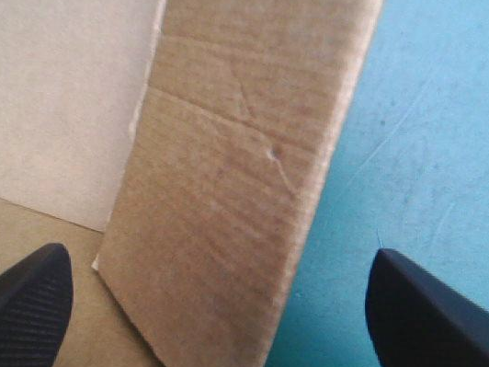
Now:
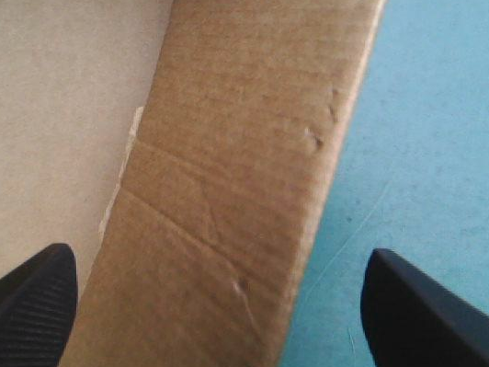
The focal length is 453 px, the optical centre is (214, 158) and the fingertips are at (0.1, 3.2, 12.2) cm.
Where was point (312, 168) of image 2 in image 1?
[354, 15]
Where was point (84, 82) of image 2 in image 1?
out of view
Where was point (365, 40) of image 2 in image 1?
out of view
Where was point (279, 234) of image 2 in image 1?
[314, 94]
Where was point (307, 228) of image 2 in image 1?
[346, 82]
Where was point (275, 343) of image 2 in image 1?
[310, 198]
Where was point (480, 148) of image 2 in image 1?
out of view
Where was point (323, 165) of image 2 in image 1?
[366, 9]
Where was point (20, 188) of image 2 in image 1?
[44, 98]
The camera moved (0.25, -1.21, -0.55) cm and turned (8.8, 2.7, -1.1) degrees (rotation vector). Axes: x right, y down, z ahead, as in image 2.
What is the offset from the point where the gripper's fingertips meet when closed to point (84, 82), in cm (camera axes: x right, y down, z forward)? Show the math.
Match in image 1: out of view, so can't triangulate
Estimated depth: about 23.5 cm
Right of the camera = (x - centre x) * depth / focal length = (84 - 214) * 23.5 / 453 = -6.7 cm
Down from the camera = (y - centre y) * depth / focal length = (82 - 158) * 23.5 / 453 = -3.9 cm
From the fingertips = (right, down, depth) - fingertips = (-6.7, -3.9, 23.5) - (0.1, 3.2, 12.2) = (-6.8, -7.1, 11.3) cm
If I closed now, would that point be between the fingertips? no
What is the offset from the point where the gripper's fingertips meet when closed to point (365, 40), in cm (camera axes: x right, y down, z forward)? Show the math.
Match in image 1: out of view, so can't triangulate
Estimated depth: about 11.2 cm
Right of the camera = (x - centre x) * depth / focal length = (365 - 214) * 11.2 / 453 = 3.7 cm
Down from the camera = (y - centre y) * depth / focal length = (40 - 158) * 11.2 / 453 = -2.9 cm
From the fingertips = (right, down, depth) - fingertips = (3.7, -2.9, 11.2) - (0.1, 3.2, 12.2) = (3.6, -6.1, -1.0) cm
If I closed now, would that point be between the fingertips? no
